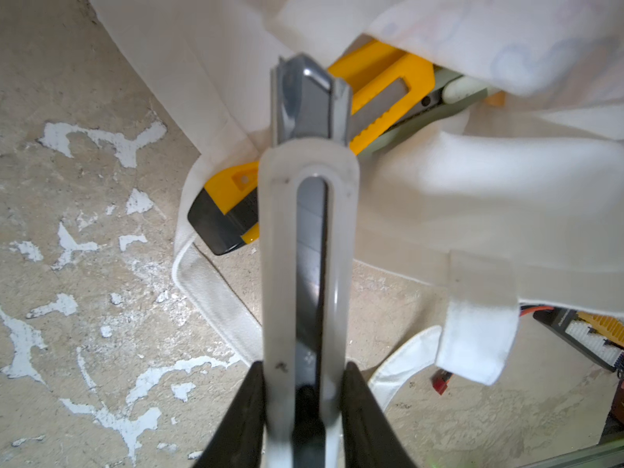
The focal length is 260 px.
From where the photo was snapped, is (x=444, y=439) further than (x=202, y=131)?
Yes

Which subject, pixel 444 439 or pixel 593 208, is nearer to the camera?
pixel 593 208

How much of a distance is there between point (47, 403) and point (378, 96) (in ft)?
0.884

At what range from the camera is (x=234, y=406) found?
0.239 feet

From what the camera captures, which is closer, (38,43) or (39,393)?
(38,43)

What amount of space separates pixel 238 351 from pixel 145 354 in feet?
0.202

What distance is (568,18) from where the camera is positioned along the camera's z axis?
0.381ft

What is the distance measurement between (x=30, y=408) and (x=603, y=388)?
1.901 feet

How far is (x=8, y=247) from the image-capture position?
0.470ft

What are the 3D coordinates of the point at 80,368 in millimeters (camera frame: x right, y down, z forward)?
(-150, 81, 167)

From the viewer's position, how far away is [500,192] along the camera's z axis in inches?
5.07

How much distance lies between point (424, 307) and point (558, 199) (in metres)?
0.140

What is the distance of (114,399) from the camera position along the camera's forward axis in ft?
0.581

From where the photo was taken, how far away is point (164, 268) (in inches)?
6.62

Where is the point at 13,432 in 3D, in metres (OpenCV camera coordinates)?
(-0.190, 0.118, 0.164)

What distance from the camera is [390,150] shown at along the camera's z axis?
0.546 ft

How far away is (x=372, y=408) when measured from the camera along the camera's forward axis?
72 mm

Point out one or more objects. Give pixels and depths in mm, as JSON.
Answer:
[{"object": "knife", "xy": [376, 73], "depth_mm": 143}, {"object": "strap", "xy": [218, 307], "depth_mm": 183}]
